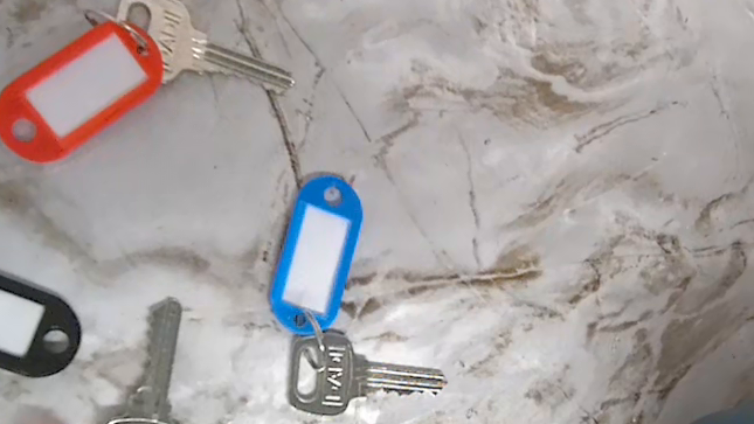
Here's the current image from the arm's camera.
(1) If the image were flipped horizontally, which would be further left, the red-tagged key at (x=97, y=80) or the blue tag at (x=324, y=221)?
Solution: The blue tag.
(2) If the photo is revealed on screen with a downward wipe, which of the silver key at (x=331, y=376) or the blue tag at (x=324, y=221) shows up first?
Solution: The blue tag.
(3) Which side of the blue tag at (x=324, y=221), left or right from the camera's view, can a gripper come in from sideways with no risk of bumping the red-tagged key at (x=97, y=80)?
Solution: Right.
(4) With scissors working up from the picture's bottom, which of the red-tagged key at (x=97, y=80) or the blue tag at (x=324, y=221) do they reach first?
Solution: The blue tag.
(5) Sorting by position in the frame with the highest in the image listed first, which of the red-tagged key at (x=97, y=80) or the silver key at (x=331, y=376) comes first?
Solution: The red-tagged key.
